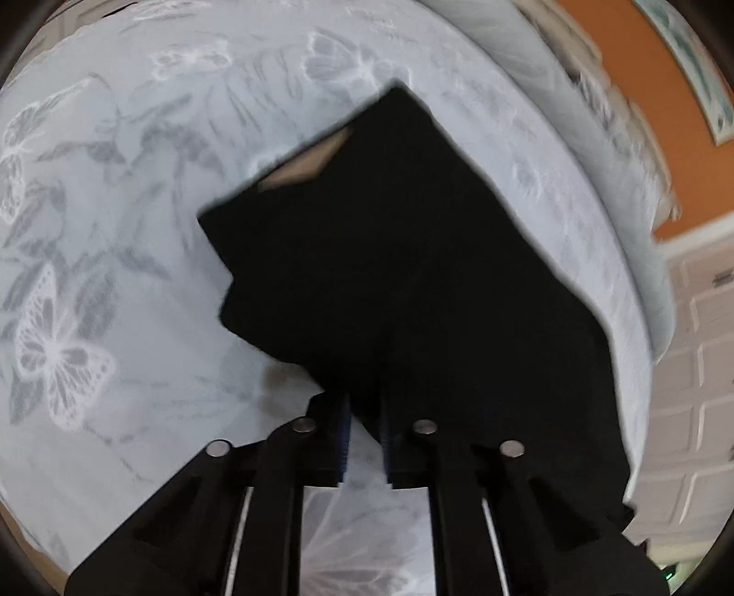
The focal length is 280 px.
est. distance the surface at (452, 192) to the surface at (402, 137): 1.9 inches
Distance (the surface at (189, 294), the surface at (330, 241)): 2.8 inches
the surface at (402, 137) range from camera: 6.0 inches
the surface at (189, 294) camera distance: 4.2 inches
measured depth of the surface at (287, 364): 4.8 inches
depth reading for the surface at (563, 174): 16.4 inches
